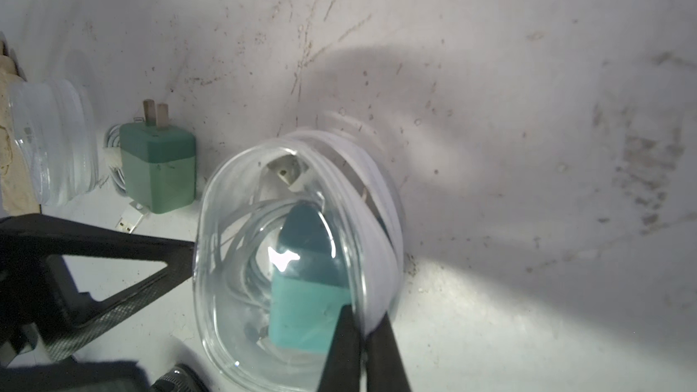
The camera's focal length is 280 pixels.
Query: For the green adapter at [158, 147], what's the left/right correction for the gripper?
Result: Just about 11.7 cm to the left.
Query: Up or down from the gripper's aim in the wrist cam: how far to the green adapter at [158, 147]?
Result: The green adapter at [158, 147] is 2.2 cm up.
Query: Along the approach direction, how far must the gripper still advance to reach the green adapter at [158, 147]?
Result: That'd be 8.4 cm.
